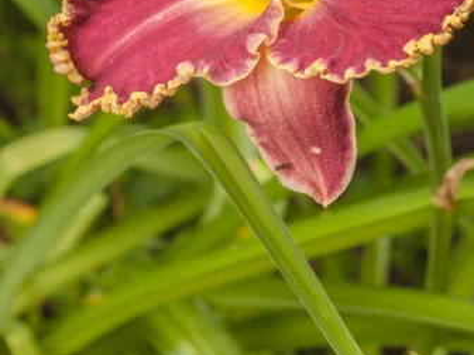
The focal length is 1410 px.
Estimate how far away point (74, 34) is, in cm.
35.6
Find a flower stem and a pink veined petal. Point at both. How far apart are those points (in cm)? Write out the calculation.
Flower stem: pixel (438, 169), depth ≈ 37.5 cm
Pink veined petal: pixel (155, 20), depth ≈ 35.5 cm
Difference across the image ≈ 8.3 cm
Depth difference = 37.5 − 35.5 = 2.0 cm
Total distance = √(difference across the image² + depth difference²) = √(8.3² + 2.0²) = 8.5 cm
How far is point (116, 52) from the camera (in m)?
0.352
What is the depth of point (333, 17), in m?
0.334
